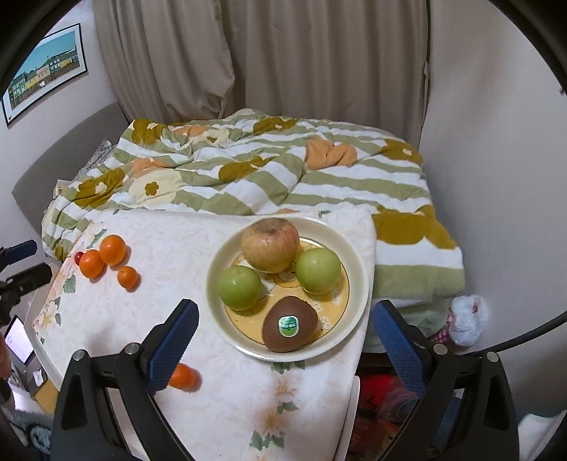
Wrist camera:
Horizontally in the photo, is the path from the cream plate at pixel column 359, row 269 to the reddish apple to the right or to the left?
left
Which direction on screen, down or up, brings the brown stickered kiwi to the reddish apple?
up
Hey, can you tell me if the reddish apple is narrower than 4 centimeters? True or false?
false
